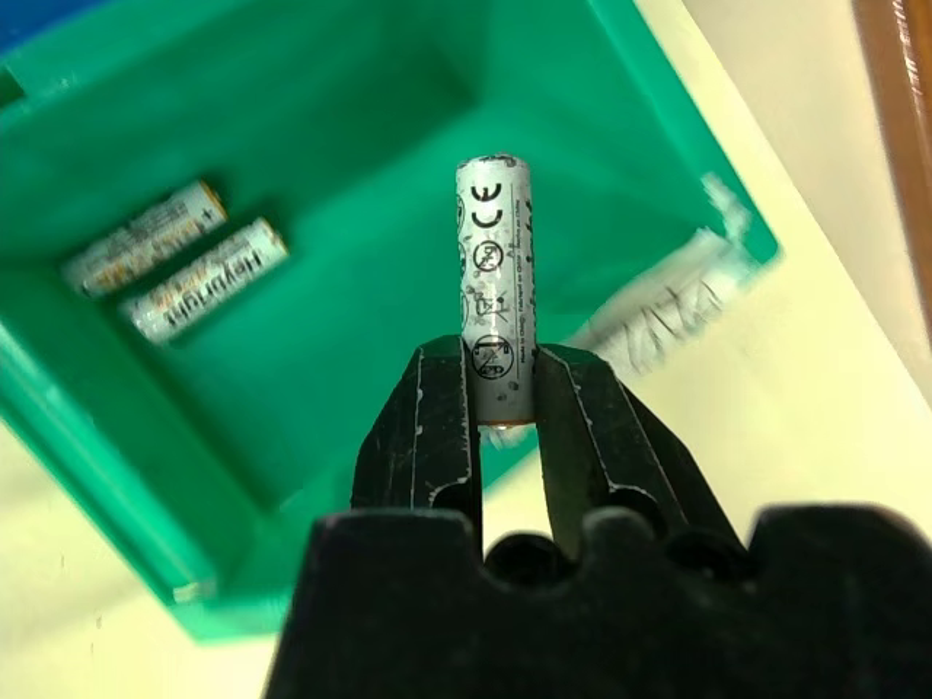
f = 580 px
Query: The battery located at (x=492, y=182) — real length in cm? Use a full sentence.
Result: The estimated length of the battery located at (x=492, y=182) is 4.8 cm.
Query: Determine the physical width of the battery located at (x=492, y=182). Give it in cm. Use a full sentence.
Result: The real-world width of the battery located at (x=492, y=182) is close to 1.3 cm.
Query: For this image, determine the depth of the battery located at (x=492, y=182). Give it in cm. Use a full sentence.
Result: From where the picture was taken, the battery located at (x=492, y=182) is about 10.1 cm away.
